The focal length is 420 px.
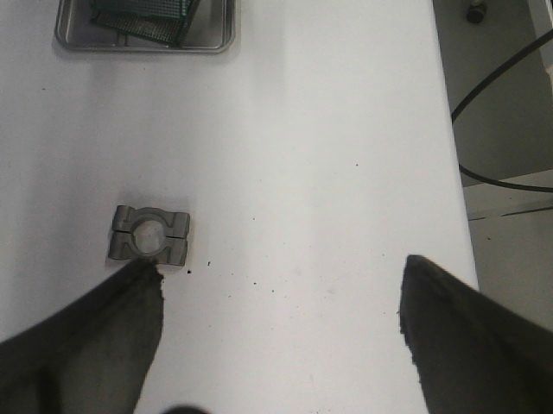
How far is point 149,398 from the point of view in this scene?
0.283 m

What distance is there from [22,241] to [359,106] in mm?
278

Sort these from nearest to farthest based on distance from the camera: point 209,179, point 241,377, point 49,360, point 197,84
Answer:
point 49,360 → point 241,377 → point 209,179 → point 197,84

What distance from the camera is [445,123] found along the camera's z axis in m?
0.351

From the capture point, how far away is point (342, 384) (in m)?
0.291

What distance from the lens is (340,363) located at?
0.966ft

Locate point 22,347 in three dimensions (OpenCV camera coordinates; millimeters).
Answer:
(-41, 26, 70)

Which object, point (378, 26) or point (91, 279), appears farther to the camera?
point (378, 26)

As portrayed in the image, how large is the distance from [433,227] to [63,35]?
33.6cm

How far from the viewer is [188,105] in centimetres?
34.7

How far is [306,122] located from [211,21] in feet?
0.408

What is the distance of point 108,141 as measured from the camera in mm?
335

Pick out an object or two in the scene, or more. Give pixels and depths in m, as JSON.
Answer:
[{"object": "tray", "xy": [79, 41], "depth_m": 0.357}]

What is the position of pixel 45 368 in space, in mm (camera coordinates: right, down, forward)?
(-35, 27, 64)

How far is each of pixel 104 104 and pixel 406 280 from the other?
0.304 meters

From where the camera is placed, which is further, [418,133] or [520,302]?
[520,302]

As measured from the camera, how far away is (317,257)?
315mm

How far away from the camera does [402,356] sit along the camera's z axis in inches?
11.69
